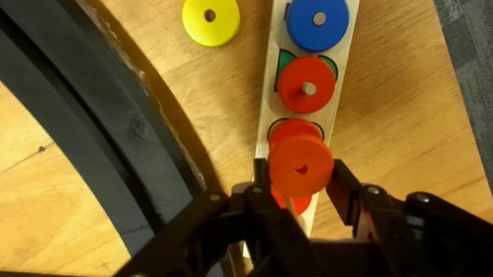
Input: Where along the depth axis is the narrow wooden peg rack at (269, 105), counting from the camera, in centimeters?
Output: 19.7
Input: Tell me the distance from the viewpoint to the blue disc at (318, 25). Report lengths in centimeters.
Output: 16.7
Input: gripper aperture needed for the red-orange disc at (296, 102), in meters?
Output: 0.036
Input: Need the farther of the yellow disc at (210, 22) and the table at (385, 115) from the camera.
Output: table
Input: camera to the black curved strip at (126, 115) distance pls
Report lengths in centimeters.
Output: 17.0
